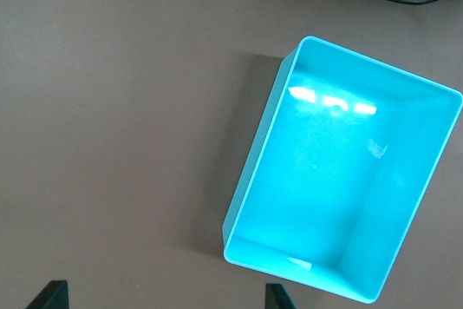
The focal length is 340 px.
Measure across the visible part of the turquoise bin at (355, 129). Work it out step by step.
Actual span ≈ 31.8 cm
Edge pixels: (296, 281), (379, 63)
Apparent span = √((379 − 296)² + (281 − 63)²) = 233 px
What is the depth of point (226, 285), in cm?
57.8
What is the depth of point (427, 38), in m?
0.531
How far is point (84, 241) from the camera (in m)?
0.555
